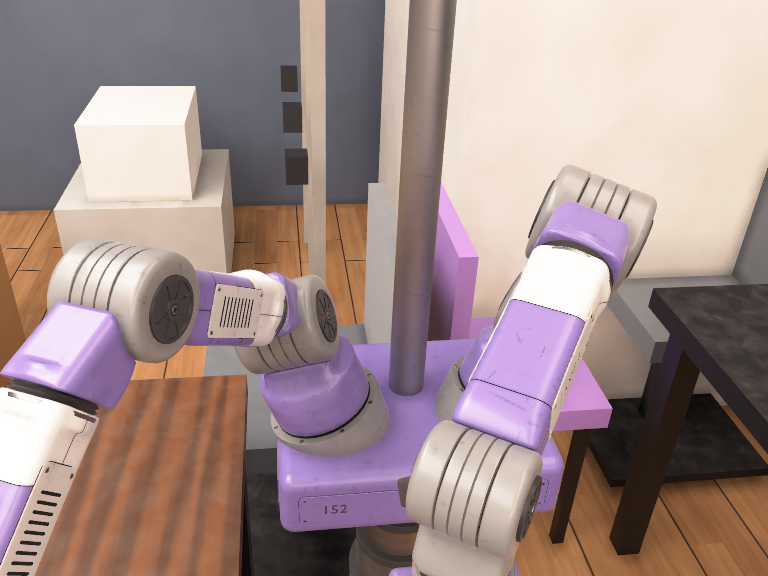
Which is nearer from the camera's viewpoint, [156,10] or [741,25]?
[741,25]

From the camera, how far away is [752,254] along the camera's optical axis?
2.12 metres

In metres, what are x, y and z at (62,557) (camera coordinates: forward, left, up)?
(1.008, 0.445, -0.373)

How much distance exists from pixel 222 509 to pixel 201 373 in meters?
1.51

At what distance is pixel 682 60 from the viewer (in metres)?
1.84

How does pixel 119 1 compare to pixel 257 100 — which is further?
pixel 257 100

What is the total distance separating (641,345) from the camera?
77.74 inches

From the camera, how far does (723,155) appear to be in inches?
78.82

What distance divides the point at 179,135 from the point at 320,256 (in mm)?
774

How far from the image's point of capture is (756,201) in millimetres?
2094

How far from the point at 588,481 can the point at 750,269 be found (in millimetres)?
786

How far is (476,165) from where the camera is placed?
191.8 centimetres

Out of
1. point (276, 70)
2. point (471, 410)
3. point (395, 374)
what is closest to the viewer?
point (471, 410)

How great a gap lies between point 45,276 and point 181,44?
1186mm

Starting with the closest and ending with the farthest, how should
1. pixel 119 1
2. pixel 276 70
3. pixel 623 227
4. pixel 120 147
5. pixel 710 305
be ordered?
pixel 623 227, pixel 710 305, pixel 120 147, pixel 119 1, pixel 276 70

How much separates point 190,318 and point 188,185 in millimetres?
2229

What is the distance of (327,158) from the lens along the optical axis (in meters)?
3.65

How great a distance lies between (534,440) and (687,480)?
76.67 inches

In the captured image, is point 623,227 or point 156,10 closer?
point 623,227

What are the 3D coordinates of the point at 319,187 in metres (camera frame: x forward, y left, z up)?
(2.195, 0.195, 0.303)

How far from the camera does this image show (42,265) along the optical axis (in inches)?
123.55

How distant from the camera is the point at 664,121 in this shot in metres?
1.93

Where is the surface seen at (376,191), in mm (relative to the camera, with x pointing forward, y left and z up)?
(1668, 17, 221)
